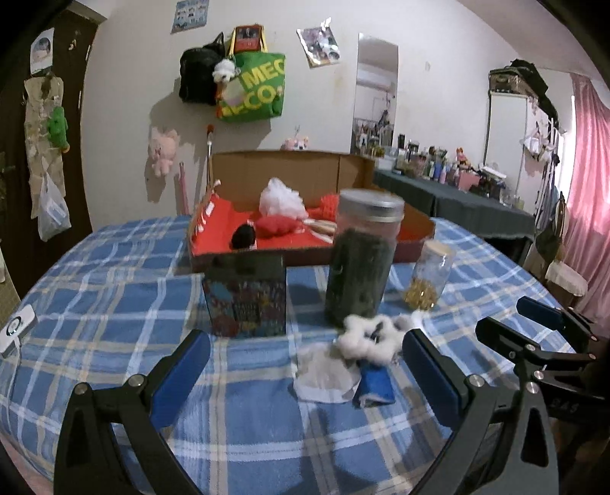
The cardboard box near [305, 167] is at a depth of 19 inches.
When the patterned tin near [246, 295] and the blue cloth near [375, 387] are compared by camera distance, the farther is the patterned tin.
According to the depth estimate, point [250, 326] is 8 inches from the camera.
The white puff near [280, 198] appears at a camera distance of 16 inches.
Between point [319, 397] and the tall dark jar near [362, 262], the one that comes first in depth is point [319, 397].
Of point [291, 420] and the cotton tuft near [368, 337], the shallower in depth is point [291, 420].
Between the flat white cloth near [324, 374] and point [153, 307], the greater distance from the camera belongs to point [153, 307].
